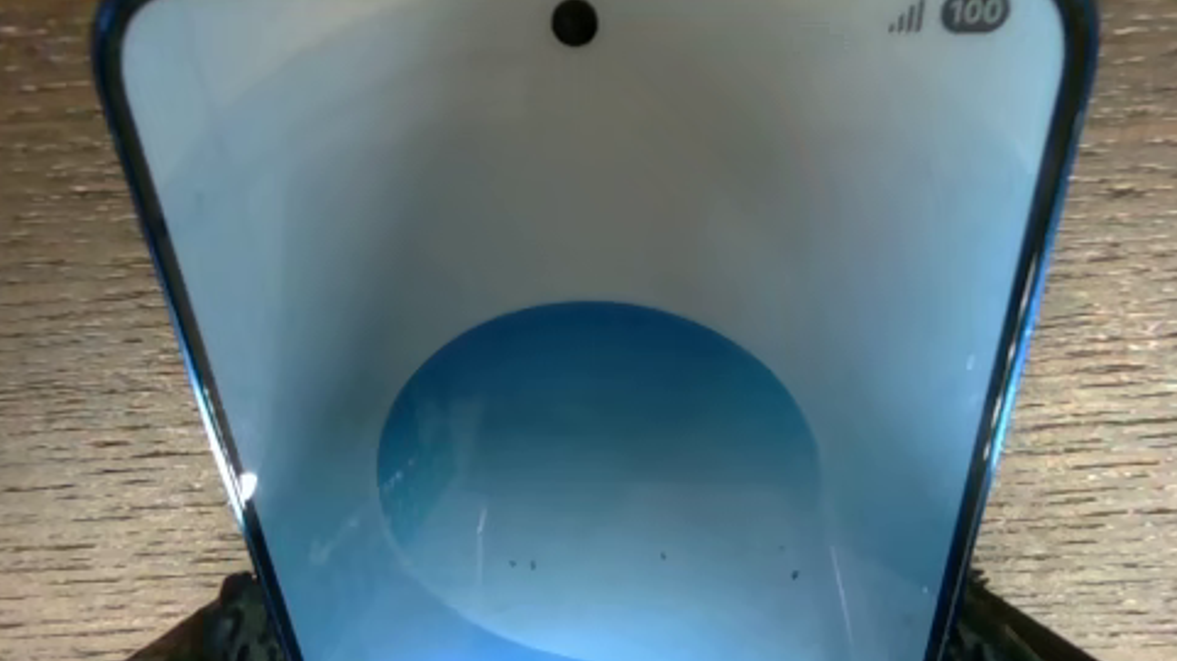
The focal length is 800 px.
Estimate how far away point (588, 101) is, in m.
0.06
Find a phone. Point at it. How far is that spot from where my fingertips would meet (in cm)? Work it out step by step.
Where the fingertips would meet: at (607, 623), depth ≈ 9.5 cm
Phone: at (600, 201), depth ≈ 6.5 cm
Ahead = object depth - fingertip depth = 6.5 - 9.5 = -3.0 cm
Right of the fingertips ≈ 0.0 cm
Down from the fingertips ≈ -4.5 cm
Total distance = sqrt(ahead^2 + right^2 + down^2) = sqrt((-3.0)^2 + 0.0^2 + (-4.5)^2) = 5.4 cm
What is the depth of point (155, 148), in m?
0.06
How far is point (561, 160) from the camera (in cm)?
6.3
